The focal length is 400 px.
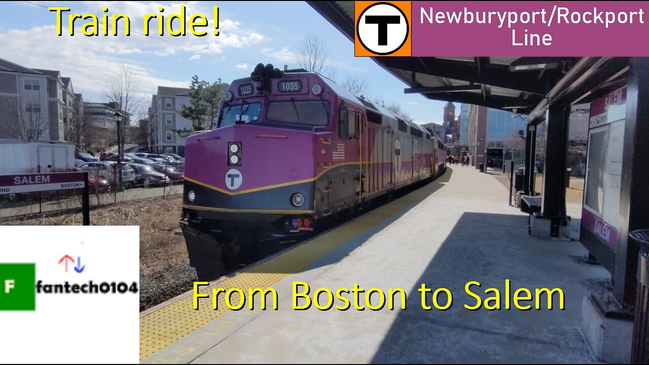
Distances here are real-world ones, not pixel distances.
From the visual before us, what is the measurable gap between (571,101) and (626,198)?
4024mm

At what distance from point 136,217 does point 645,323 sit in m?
13.8

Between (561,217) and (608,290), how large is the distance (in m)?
4.07

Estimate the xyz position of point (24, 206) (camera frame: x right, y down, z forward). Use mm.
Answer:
(-9877, 792, 13289)

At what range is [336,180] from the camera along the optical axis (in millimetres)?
7551

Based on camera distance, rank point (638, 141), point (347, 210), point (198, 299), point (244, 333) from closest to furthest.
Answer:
point (638, 141) → point (244, 333) → point (198, 299) → point (347, 210)

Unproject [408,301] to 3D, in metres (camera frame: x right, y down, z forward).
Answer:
(0.92, 1.31, 4.45)

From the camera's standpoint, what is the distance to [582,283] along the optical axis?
16.7 ft

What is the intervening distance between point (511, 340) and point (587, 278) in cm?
254

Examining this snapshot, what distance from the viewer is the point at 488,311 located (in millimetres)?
4195

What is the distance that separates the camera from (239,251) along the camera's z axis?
6793 mm

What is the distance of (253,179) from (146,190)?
47.3 feet

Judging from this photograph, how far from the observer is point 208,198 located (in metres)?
6.86

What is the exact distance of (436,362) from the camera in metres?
3.21

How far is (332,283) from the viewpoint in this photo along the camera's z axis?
495 cm

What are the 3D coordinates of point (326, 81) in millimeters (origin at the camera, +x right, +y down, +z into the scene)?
(33, -1876, 7535)

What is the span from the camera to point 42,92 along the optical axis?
4375 centimetres

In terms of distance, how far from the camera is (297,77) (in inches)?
296

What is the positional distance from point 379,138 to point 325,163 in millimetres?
4060

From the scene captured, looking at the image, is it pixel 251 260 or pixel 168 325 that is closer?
pixel 168 325

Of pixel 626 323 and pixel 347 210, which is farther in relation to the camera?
pixel 347 210

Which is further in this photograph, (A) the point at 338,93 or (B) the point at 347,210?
(B) the point at 347,210

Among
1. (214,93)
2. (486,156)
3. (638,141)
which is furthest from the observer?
(486,156)
